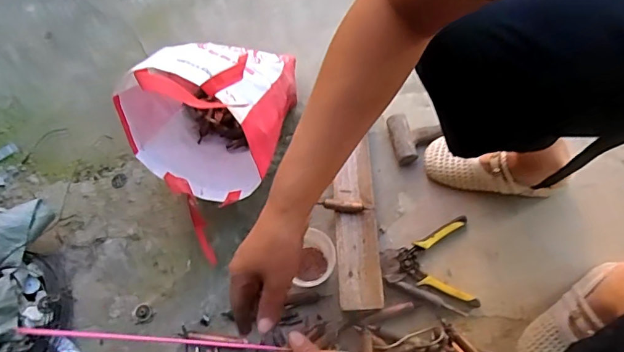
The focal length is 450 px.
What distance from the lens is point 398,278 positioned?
2.564 feet

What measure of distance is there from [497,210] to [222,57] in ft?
1.822

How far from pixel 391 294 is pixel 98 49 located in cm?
84.0

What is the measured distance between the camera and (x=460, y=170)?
32.10 inches

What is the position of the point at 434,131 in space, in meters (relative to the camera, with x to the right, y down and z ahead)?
(0.234, -0.086, 0.861)

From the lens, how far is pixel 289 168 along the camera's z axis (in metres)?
0.407

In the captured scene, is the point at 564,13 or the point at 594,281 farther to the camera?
the point at 594,281

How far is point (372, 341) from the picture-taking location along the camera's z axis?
29.72 inches

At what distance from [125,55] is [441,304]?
2.803 feet

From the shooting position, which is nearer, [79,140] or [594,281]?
[594,281]

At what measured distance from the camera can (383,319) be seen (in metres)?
0.771

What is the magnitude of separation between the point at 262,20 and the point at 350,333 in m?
0.725

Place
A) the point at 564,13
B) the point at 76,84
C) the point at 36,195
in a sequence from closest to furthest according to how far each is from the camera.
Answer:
the point at 564,13 < the point at 36,195 < the point at 76,84

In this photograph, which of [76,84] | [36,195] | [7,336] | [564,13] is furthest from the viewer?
[76,84]

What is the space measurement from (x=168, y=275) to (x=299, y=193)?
51.8 centimetres

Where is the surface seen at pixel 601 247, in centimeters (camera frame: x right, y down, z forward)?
(51.5, 12.8, 80.5)

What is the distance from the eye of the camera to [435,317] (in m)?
0.768

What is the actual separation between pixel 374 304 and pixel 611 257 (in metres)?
0.436

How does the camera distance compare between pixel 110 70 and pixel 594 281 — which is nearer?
pixel 594 281

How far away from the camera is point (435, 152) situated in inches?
32.93

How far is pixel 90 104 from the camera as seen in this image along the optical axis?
0.984m

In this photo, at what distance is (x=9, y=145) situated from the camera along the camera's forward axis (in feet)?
3.083

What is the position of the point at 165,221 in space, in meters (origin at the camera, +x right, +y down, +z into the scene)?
(-0.276, 0.085, 0.845)
